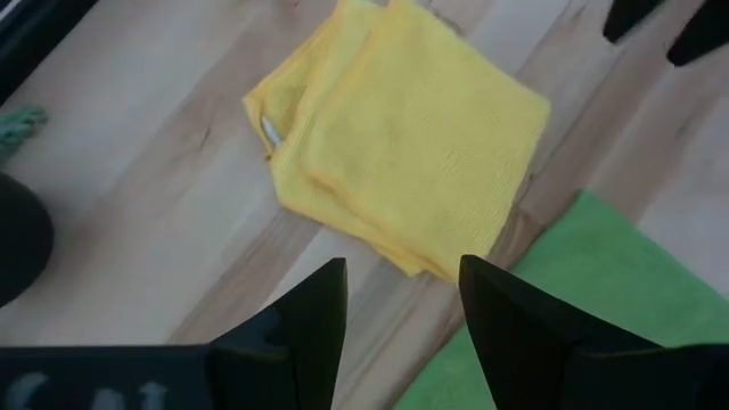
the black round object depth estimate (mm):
211
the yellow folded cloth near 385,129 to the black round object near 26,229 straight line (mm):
225
